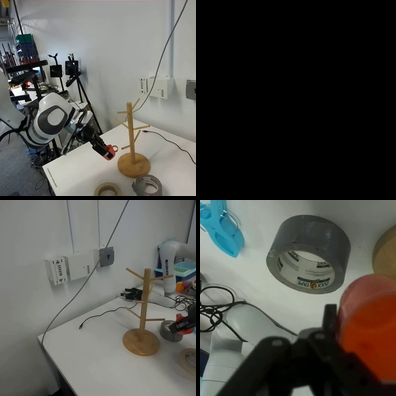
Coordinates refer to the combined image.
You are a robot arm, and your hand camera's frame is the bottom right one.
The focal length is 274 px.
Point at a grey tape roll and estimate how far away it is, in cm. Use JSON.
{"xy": [311, 235], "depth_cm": 31.0}
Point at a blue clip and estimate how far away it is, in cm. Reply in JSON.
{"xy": [217, 220], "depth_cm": 34.2}
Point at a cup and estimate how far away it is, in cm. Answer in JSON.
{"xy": [391, 336], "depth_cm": 17.0}
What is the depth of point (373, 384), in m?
0.09
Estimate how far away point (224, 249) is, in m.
0.39
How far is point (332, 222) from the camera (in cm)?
32.7
